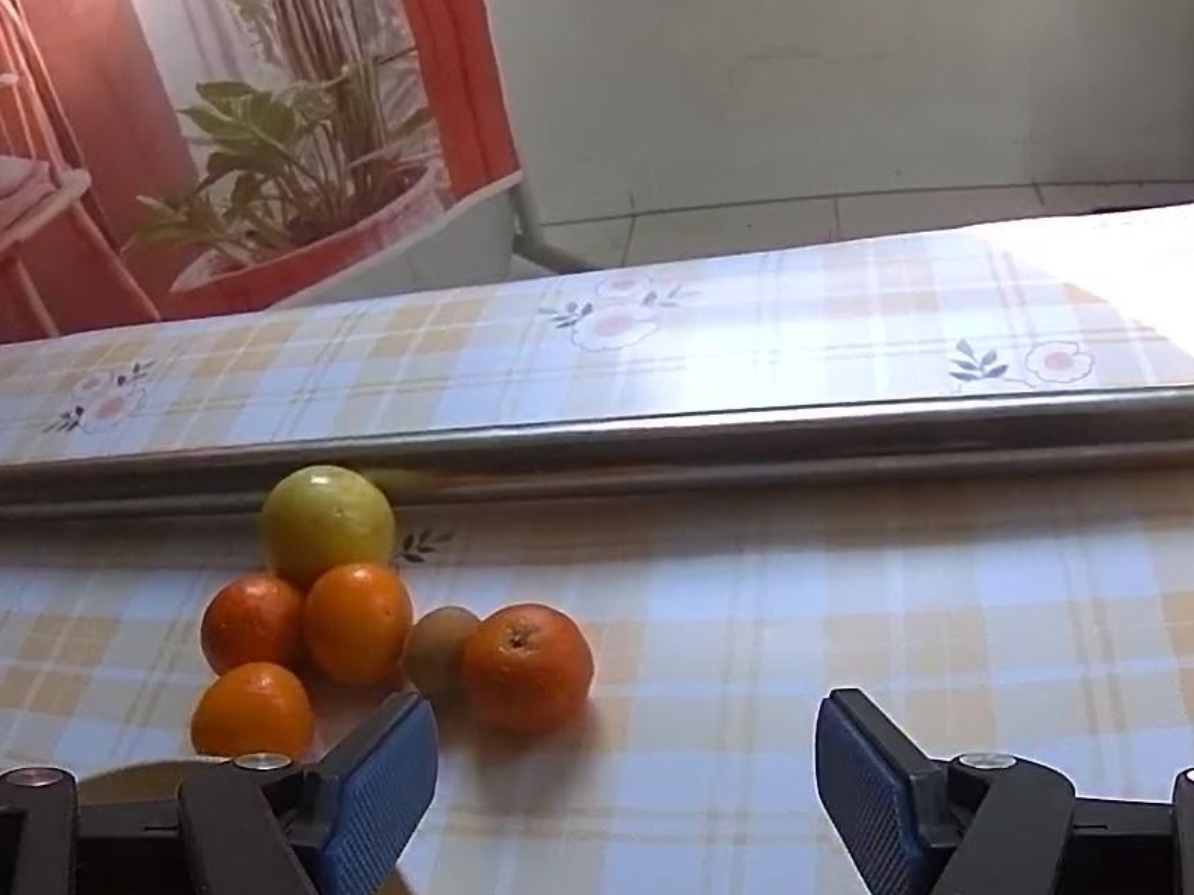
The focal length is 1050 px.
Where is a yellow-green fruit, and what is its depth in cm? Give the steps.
Location: (321, 515)
Edges: (261, 543), (386, 501)
Size in pixels = sqrt((386 - 261)^2 + (543 - 501)^2) = 132 px
True size ≈ 4.5 cm
Distance from the camera = focal length * true size / size in pixels = 1050 * 4.5 / 132 = 35.8 cm
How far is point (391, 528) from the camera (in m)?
0.35
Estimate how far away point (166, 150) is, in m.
0.97
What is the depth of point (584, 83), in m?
1.36
